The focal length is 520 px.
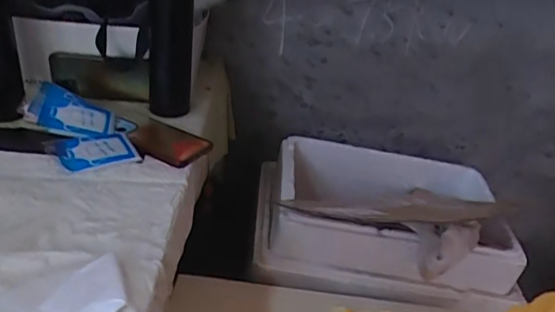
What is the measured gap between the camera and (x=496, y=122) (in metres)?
1.023

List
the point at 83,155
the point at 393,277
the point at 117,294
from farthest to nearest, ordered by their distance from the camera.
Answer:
the point at 393,277 → the point at 83,155 → the point at 117,294

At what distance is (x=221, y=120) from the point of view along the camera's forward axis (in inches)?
39.58

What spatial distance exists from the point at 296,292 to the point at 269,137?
333mm

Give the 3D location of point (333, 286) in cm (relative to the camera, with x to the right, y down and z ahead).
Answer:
(9.2, 21.5, 85.6)

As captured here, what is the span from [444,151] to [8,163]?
80.6 centimetres

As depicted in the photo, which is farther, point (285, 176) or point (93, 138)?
point (285, 176)

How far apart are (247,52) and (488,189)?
1.936 feet

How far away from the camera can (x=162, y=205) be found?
0.596 metres

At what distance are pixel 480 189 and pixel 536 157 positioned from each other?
127 millimetres

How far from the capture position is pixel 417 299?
85.2 centimetres

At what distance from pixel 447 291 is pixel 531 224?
1.335 feet

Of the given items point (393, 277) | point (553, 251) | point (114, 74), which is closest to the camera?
point (114, 74)

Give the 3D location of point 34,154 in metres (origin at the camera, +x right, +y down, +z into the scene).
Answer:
(-0.297, -0.001, 0.636)

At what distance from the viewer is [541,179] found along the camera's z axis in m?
1.099

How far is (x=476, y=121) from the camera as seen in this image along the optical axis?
1.023 metres

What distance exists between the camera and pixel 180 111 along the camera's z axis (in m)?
0.777

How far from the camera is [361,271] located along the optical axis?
868 mm

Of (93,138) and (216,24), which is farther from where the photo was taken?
(216,24)

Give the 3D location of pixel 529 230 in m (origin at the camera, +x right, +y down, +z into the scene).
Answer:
(0.564, 0.167, 1.160)

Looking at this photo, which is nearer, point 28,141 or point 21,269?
point 21,269

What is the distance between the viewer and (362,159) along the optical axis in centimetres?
102.0

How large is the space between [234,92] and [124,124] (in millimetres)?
345
